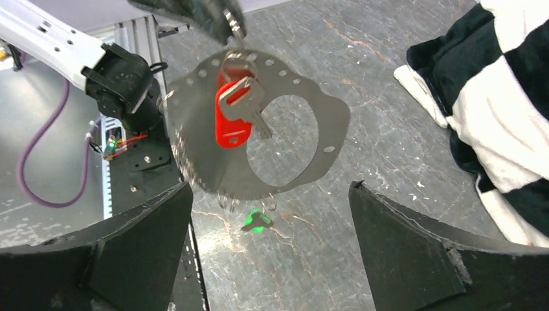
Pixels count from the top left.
<question>From where the camera stands, is the point at (391, 204) or the green-headed key @ (255, 221) closer?</question>
<answer>point at (391, 204)</answer>
<question>From where the camera stands, is the point at (385, 127) or the point at (528, 91) closer?</question>
<answer>point at (528, 91)</answer>
<question>From where the camera stands, is the point at (85, 24) or the point at (50, 63) closer?</question>
<answer>point at (50, 63)</answer>
<question>what is distance between the point at (528, 91) and the green-headed key @ (255, 221)
Use cm. Leave out the unit.</question>
<answer>38.2</answer>
<question>How much is the distance from the point at (385, 127) to the point at (50, 63) (cm)? Leave out the unit.</question>
<answer>50.4</answer>
<question>What's the distance to the point at (94, 201) from the camera position (cm)? Leave out the unit.</question>
<answer>44.4</answer>
<question>So how far is the point at (94, 201) from the point at (213, 245) (cm)? Leave out the unit.</question>
<answer>21.1</answer>
